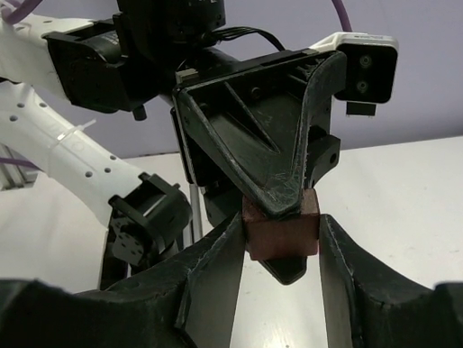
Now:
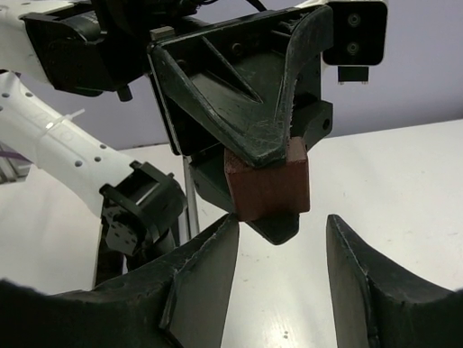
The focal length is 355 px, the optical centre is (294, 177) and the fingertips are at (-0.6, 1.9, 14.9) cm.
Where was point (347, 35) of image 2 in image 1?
[357, 74]
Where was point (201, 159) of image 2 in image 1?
[214, 191]
